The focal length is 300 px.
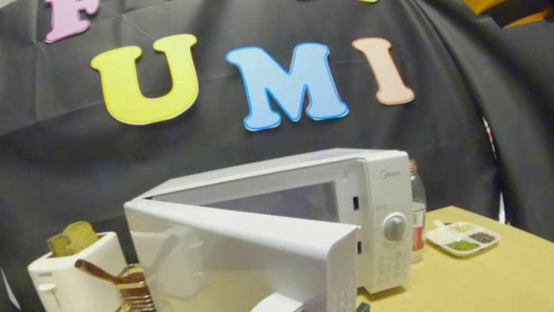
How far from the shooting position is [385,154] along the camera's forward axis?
43.0 centimetres

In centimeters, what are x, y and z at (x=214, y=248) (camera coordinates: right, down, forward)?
(-4.2, 7.2, 18.6)

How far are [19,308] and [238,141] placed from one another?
977mm

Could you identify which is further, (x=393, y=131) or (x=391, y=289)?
(x=393, y=131)

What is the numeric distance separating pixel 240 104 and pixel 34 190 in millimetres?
711

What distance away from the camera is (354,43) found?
39.93 inches

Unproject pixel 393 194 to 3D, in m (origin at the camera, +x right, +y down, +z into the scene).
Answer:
(0.186, 0.058, 0.427)

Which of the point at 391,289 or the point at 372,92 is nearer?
the point at 391,289

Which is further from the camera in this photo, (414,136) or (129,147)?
(414,136)

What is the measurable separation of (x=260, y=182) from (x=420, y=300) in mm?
365

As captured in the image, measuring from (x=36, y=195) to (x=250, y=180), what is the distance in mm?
716

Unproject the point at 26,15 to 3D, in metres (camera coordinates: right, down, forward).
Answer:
(-0.918, -0.751, 0.729)

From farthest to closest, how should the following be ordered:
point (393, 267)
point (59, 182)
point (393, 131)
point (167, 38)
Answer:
1. point (393, 131)
2. point (167, 38)
3. point (59, 182)
4. point (393, 267)

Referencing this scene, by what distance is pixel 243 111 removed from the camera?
883mm

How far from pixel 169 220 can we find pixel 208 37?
0.852 m

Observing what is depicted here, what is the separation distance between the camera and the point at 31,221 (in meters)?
0.624

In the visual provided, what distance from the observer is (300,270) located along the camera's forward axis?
0.424 ft

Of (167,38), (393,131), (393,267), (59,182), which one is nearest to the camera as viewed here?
(393,267)

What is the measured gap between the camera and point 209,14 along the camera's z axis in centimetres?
91.5

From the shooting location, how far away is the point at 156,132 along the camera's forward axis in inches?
31.37

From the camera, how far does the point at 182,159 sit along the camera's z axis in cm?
81.1

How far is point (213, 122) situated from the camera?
0.855m

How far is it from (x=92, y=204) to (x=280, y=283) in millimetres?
782
